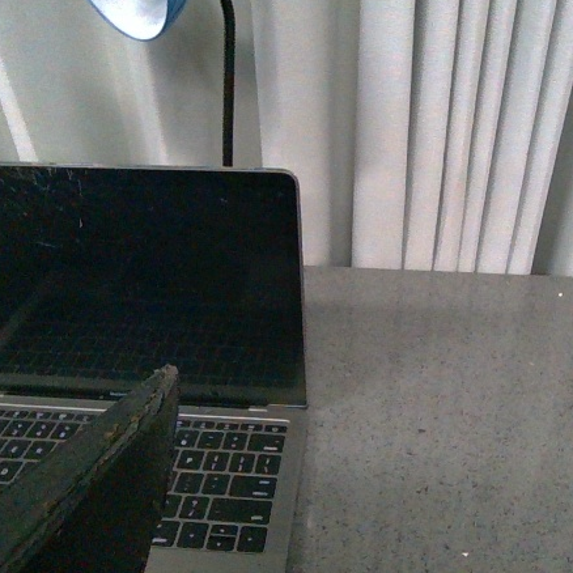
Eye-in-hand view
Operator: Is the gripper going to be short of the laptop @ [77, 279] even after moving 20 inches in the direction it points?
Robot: no
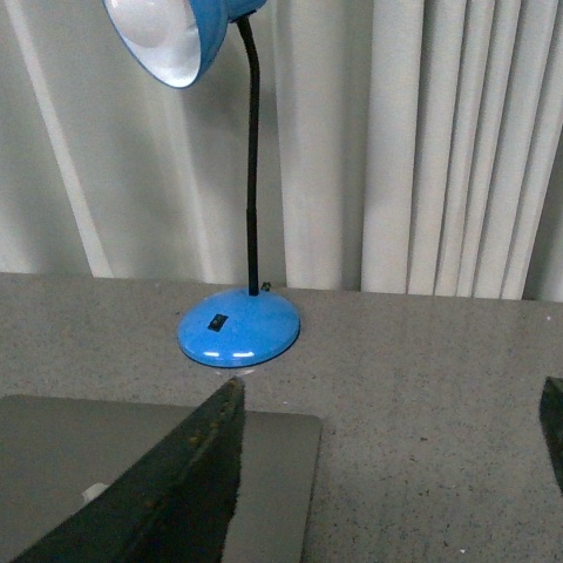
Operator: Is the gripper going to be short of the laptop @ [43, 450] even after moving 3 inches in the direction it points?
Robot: yes
